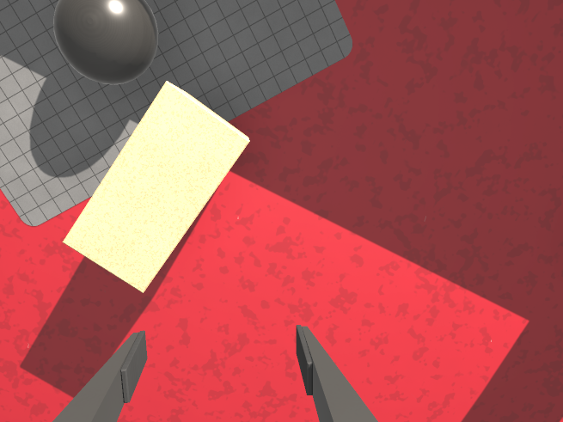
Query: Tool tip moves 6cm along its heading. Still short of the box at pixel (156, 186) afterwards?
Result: yep
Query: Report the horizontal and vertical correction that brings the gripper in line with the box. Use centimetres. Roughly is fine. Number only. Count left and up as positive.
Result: [4, 5]
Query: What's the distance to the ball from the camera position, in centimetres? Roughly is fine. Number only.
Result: 25
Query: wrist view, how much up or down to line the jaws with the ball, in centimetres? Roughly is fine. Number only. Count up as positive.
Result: 14
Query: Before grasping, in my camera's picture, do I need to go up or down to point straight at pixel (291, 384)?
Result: down
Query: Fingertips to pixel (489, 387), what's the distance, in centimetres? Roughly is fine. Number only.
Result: 34
